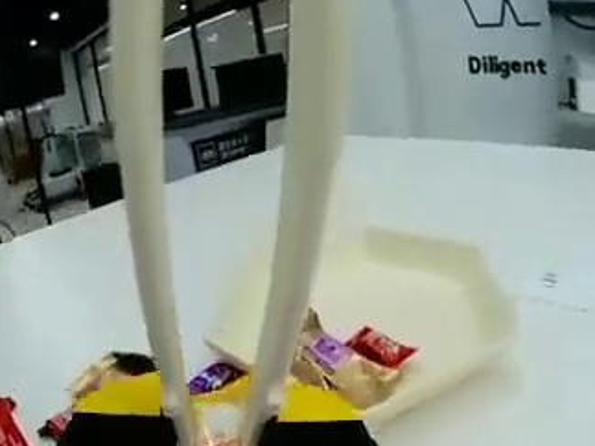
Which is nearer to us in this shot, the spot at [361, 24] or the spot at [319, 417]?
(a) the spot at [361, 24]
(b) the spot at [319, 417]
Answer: (b) the spot at [319, 417]
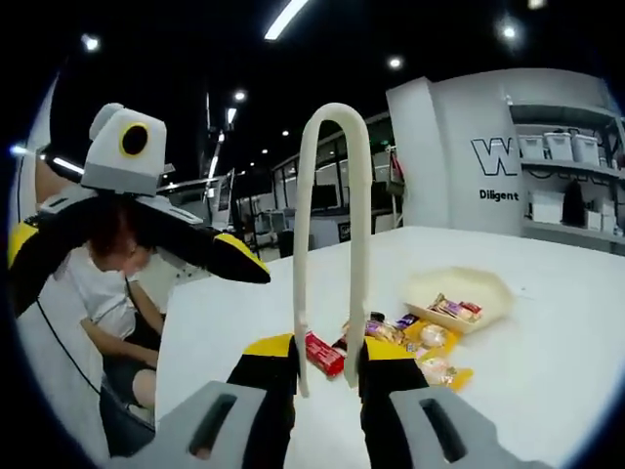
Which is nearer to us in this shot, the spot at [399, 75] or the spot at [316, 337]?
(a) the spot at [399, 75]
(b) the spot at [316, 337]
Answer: (b) the spot at [316, 337]
